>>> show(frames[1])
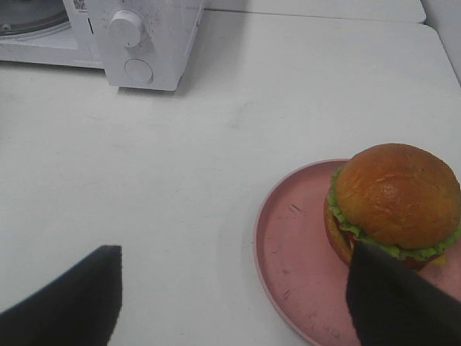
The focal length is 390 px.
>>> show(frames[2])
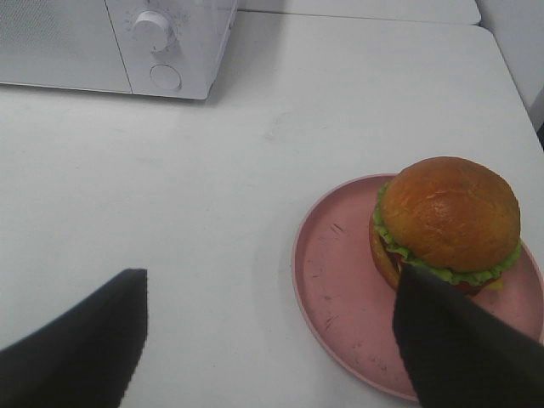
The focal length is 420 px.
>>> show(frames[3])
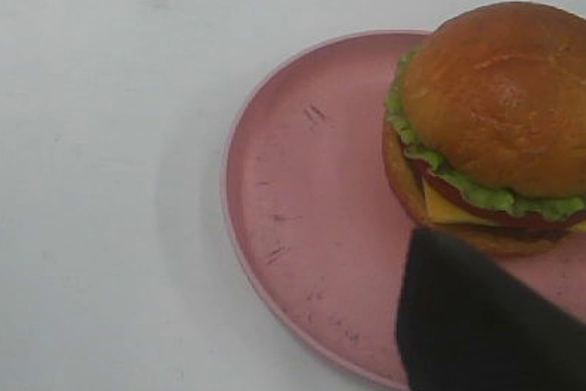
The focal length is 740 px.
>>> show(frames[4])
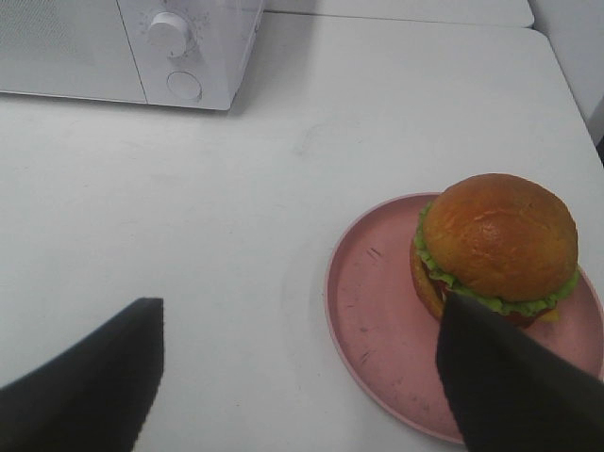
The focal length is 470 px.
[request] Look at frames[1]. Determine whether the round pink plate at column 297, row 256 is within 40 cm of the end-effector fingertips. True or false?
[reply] True.
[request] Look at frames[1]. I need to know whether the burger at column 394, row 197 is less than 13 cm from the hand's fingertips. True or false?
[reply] False.
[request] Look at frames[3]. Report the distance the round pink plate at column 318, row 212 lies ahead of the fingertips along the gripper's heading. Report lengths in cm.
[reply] About 24.3 cm.
